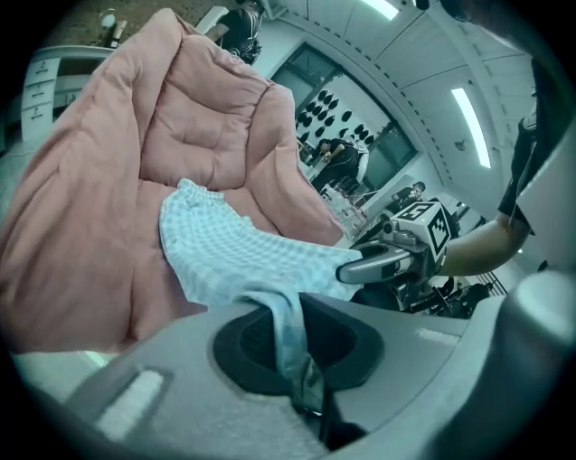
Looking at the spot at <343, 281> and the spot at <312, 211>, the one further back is the spot at <312, 211>.
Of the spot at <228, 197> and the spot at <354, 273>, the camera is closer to the spot at <354, 273>.
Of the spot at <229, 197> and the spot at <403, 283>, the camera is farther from the spot at <229, 197>.
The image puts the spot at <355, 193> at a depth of 305 cm.
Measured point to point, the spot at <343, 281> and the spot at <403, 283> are 12 cm apart.
